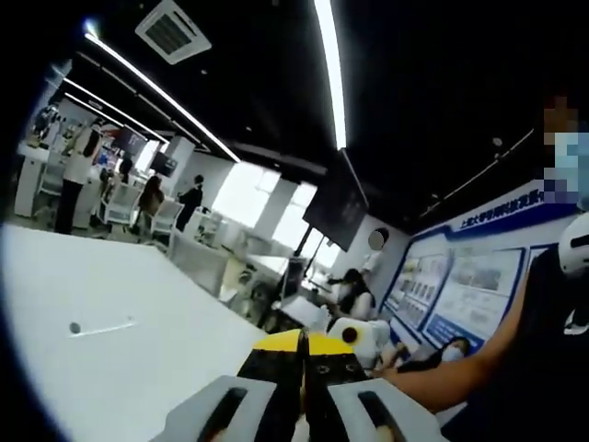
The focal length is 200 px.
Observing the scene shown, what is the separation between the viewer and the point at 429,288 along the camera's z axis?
7.470ft

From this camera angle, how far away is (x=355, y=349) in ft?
0.719

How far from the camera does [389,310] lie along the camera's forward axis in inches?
129.76

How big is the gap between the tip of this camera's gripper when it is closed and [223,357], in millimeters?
548

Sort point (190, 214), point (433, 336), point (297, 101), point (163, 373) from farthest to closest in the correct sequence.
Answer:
point (190, 214)
point (297, 101)
point (433, 336)
point (163, 373)

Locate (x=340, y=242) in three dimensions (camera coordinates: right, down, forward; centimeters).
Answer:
(20.6, 1.2, 111.7)

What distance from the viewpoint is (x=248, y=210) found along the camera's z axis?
4.989 m

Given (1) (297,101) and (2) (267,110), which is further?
(2) (267,110)

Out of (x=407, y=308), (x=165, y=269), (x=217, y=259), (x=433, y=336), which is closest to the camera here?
(x=165, y=269)

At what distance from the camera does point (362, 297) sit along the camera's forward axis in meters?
1.726

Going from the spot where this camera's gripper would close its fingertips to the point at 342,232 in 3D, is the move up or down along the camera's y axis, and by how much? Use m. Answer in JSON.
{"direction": "up", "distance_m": 0.096}

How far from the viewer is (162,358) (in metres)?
0.337

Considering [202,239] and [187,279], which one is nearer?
[187,279]

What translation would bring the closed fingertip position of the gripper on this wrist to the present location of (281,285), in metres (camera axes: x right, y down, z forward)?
(-0.122, 0.193, 0.902)

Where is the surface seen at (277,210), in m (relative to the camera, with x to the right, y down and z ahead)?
(-0.693, -0.776, 4.957)

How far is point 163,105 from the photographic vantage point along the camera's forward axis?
292.0 cm

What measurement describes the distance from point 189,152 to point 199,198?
3.127 meters

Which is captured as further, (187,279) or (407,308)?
(407,308)

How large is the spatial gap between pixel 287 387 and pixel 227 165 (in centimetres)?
597.0

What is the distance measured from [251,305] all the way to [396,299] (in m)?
2.625

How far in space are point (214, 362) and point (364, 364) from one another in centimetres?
46.7

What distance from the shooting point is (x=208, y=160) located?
5.152m

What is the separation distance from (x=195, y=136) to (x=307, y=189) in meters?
3.668

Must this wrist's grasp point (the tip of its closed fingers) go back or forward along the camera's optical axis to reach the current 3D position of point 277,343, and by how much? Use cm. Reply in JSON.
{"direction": "back", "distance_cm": 3.5}

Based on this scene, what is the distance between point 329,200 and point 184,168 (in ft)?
20.588

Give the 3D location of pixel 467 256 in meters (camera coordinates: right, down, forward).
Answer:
(1.892, 0.184, 1.678)

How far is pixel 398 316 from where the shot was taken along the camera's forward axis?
109.27 inches
